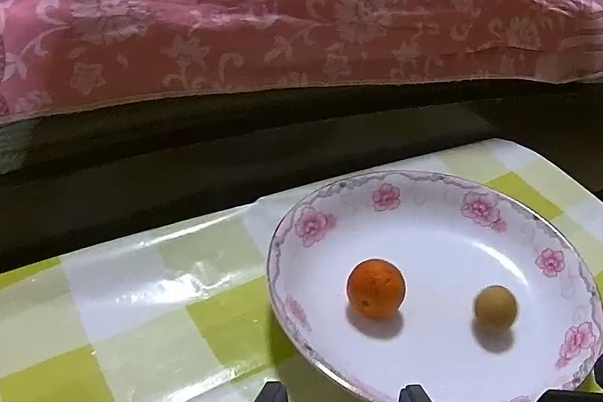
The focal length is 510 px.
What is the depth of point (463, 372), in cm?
24.8
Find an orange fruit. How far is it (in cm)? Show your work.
Position in the image: (376, 284)
Edges: (349, 275), (402, 302)
Apparent size = √((402 − 349)² + (302 − 275)²) = 59 px
True size ≈ 3.0 cm
Depth = focal length × true size ÷ apparent size = 510 × 3.0 ÷ 59 = 25.9 cm
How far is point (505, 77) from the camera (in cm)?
38.8
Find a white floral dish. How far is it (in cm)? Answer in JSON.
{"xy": [456, 238], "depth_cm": 31.6}
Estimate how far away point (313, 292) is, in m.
0.27
